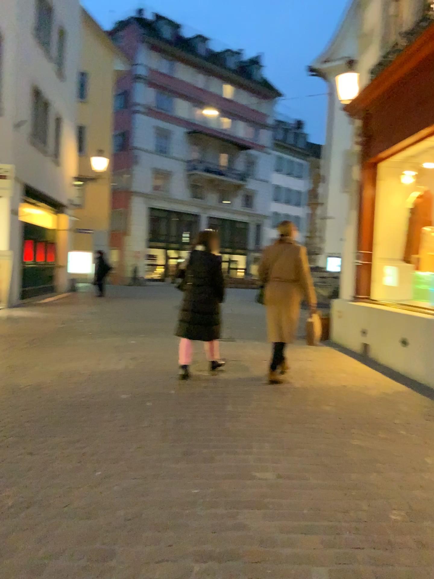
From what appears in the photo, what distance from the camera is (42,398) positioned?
422cm

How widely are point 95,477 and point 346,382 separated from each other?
117 inches

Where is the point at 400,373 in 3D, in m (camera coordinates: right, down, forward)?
(1.89, 0.92, 4.93)

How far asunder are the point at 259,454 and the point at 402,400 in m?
1.81

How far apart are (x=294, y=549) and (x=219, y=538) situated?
0.33m

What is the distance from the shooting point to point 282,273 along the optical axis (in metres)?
4.91

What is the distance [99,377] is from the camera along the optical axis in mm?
4957

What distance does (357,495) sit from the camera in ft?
8.21

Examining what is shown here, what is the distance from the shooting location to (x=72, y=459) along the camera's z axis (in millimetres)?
2961

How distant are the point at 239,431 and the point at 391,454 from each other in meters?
1.03

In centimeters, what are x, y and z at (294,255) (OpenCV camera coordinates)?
(80, -28, 493)

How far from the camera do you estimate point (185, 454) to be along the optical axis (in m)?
3.04

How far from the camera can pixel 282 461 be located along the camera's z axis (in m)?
2.93

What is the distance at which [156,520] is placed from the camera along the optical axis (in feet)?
7.45

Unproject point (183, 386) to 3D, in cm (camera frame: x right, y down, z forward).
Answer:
(-32, 102, 472)

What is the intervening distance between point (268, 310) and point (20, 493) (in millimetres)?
3005

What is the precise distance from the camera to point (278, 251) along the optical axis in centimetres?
497
